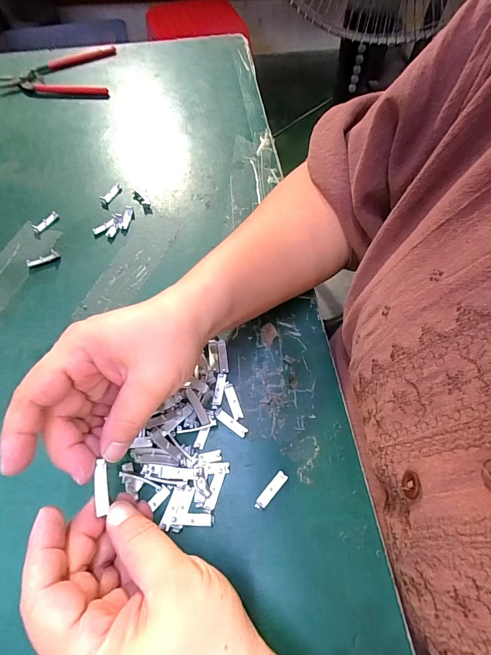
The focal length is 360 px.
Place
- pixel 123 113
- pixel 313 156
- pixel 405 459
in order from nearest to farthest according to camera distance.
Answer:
pixel 405 459 < pixel 313 156 < pixel 123 113

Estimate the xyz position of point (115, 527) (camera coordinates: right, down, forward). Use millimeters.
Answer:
(-67, 103, 183)

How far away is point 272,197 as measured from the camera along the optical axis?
291 millimetres

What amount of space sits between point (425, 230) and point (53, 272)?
31.3 centimetres

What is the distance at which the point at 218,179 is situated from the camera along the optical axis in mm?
395

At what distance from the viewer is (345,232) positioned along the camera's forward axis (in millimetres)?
280

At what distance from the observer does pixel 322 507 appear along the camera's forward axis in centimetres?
24.1

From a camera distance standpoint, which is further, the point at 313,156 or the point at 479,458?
the point at 313,156

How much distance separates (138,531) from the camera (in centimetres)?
17.7

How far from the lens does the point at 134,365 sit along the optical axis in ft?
0.642

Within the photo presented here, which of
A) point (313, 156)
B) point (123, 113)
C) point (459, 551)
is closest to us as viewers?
point (459, 551)

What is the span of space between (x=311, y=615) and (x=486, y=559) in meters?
0.126

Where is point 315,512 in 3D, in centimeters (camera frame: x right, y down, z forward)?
(4.7, 12.4, 24.0)

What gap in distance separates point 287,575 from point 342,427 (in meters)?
0.102

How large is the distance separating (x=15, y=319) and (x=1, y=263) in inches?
2.65

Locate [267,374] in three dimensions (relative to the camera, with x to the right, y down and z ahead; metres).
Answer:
(0.018, 0.037, 0.285)

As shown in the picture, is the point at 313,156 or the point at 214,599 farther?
the point at 313,156

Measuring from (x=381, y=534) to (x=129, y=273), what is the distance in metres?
0.291

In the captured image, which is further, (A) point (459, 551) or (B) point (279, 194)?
(B) point (279, 194)

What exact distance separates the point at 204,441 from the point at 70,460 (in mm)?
93

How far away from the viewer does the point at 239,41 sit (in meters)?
0.526

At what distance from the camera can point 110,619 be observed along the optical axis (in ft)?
0.503

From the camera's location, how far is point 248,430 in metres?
0.265
